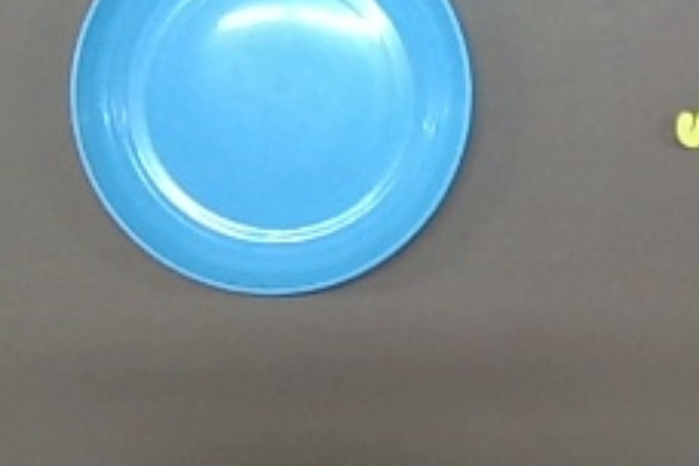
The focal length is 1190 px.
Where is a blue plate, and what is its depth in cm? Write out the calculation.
Pixel: (271, 78)
Opposite edges: (72, 95), (470, 95)
Size in the image = 470 - 72 = 398 px
Real size ~ 19.7 cm
Distance from the camera = focal length * real size / size in the image = 1190 * 19.7 / 398 = 58.9 cm
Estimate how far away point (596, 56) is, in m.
0.613
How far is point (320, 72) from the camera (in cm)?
60.3
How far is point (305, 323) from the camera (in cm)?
61.0
